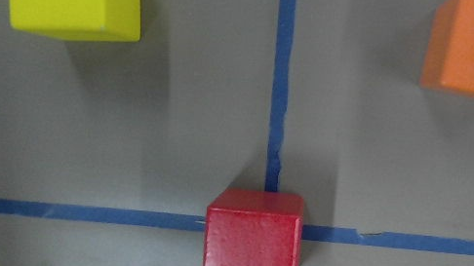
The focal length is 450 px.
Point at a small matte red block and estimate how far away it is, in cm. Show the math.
Position in the image: (252, 239)
Endpoints: (205, 242), (300, 250)
Apparent span = √((300 − 205)² + (250 − 242)²) = 95 px
Actual span ≈ 4.9 cm
Distance = focal length × actual span / apparent span = 450 × 4.9 / 95 = 23.2 cm
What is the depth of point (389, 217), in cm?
28.2
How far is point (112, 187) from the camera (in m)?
0.284
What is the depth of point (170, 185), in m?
0.283
